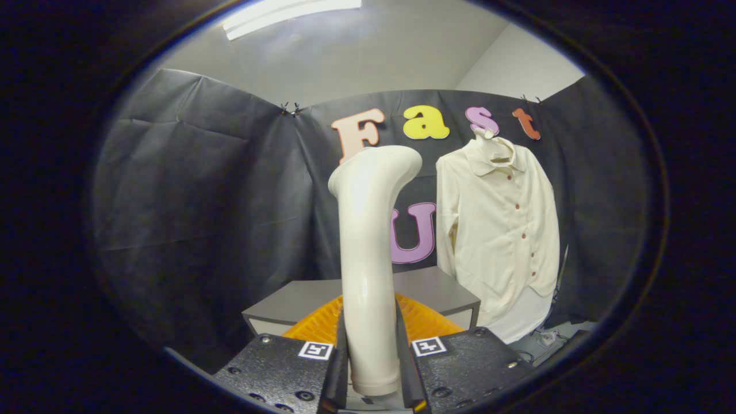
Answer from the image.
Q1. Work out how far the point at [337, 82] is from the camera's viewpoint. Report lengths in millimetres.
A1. roughly 1599 mm

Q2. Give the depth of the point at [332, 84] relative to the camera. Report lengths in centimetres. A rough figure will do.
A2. roughly 159 cm

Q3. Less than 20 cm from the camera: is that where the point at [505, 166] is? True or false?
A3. false

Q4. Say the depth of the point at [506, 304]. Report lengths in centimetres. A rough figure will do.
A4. roughly 39 cm

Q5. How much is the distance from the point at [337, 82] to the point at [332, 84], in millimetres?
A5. roughly 80 mm

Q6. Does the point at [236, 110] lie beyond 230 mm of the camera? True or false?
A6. true

